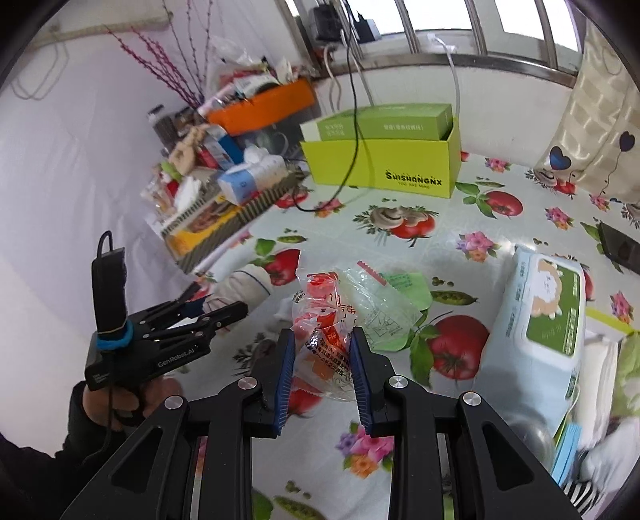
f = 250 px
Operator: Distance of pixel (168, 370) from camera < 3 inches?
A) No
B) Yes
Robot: A
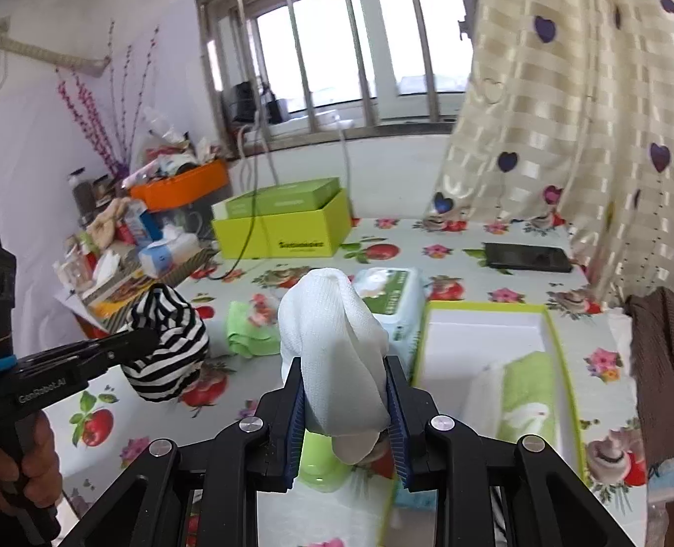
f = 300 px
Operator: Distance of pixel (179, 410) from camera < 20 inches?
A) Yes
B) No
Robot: A
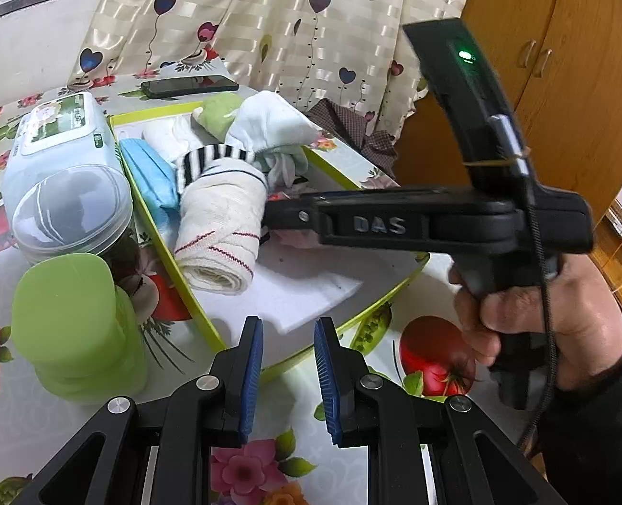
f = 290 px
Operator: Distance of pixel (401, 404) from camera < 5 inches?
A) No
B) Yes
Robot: B
